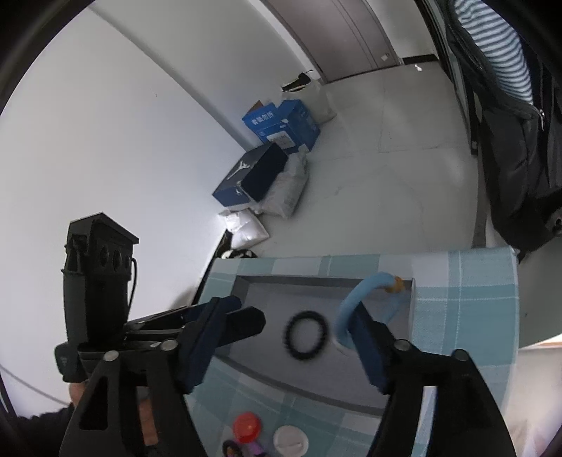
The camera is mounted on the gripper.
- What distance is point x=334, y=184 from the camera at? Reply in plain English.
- 96.4cm or so.
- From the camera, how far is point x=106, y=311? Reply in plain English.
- Depth: 10.5cm.
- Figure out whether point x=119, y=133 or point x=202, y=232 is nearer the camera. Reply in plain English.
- Point x=119, y=133, it seems.
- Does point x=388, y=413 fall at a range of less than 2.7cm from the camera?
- no
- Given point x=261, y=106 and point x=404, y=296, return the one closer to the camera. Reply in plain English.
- Pretty sure it's point x=404, y=296.
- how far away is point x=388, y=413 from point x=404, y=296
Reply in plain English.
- Straight line: 15.3cm.
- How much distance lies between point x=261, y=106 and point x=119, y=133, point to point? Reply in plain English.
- Just about 93.3cm.
